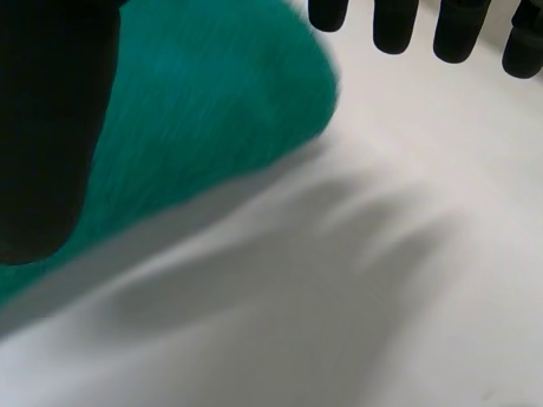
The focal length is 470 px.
what is distance of the spot at pixel 311,405 to the camera
Give it in millimeters. The depth is 146 mm.
Quick one: depth of the spot at pixel 483,257 (millimeters)? Roughly 229 mm from the viewpoint.
What depth does the camera see the spot at pixel 424,192 at (millimeters)? I'd estimate 258 mm.
Please report how much more distance separates the camera from the spot at pixel 400,379 than from the spot at pixel 103,380. Give it in millimeters. Roughly 25 mm.
How far does the spot at pixel 276,300 lie from the point of view of this shot (millimeters)? Looks like 174 mm.
Any idea how far the spot at pixel 483,257 is from the spot at pixel 311,405 (millimeters)? Close to 131 mm.
